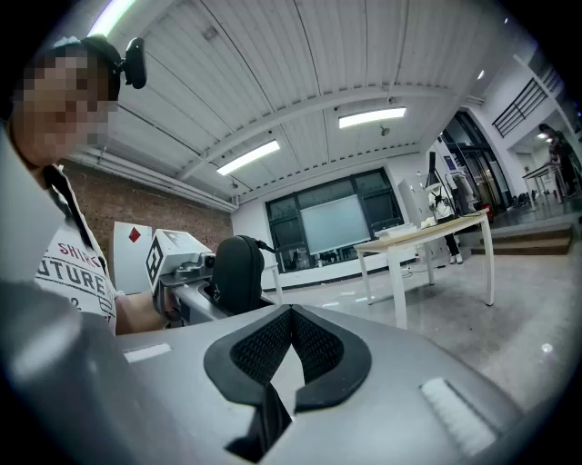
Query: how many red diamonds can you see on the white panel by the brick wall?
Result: just one
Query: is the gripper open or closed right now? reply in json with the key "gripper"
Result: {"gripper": "closed"}
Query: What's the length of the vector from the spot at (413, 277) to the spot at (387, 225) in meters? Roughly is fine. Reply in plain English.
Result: Between the spot at (413, 277) and the spot at (387, 225), the distance is 2.0 metres.
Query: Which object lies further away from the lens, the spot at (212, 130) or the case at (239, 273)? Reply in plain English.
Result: Comparing the case at (239, 273) and the spot at (212, 130), the more distant object is the spot at (212, 130).
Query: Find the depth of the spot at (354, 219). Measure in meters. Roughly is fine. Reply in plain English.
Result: From the viewpoint of this photo, the spot at (354, 219) is 3.7 metres away.
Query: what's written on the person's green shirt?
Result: the shirt is white, not green; it has "uture" visible on it
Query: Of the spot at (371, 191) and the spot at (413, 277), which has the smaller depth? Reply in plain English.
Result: Of the spot at (371, 191) and the spot at (413, 277), nearest the camera position is the spot at (413, 277).
